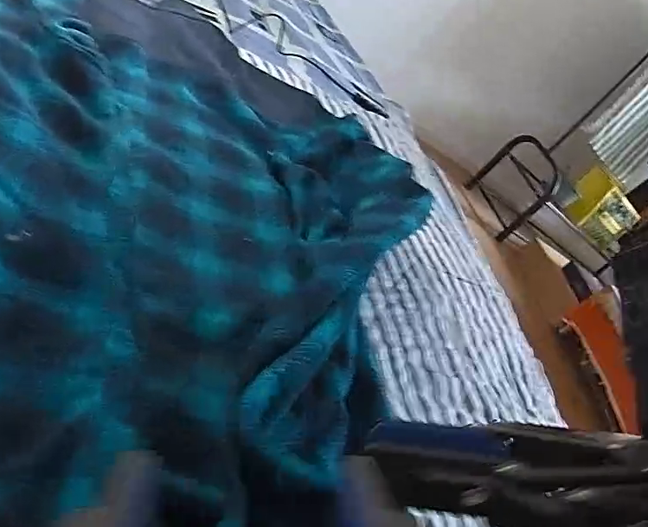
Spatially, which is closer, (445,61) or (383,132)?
(383,132)

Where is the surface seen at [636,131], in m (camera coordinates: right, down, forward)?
(1.377, -0.611, 2.005)

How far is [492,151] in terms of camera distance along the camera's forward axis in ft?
8.029

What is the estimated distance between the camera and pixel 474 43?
200.2cm

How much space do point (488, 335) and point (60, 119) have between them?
452 mm

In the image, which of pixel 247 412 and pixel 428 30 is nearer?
pixel 247 412

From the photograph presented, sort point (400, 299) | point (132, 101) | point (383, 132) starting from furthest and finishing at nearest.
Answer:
point (383, 132) → point (400, 299) → point (132, 101)

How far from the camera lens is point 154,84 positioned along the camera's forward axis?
437 millimetres

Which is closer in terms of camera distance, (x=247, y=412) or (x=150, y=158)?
(x=247, y=412)

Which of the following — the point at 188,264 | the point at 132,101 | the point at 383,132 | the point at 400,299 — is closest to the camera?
the point at 188,264

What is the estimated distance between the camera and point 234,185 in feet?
1.340

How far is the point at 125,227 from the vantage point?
0.914 feet

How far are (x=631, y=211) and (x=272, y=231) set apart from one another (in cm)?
248.3

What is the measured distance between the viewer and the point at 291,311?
0.319 meters

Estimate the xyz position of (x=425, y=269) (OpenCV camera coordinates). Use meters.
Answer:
(0.103, 0.005, 0.540)

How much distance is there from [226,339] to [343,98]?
61.6 cm

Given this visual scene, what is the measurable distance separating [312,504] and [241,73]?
1.568 feet

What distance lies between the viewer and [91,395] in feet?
0.630

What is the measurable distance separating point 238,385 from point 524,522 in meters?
0.171

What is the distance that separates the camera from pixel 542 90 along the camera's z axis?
2.233 meters

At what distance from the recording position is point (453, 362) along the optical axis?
46.0 cm

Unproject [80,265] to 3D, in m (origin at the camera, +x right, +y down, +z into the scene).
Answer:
(-0.115, -0.001, 0.235)

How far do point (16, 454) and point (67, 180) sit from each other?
0.158m
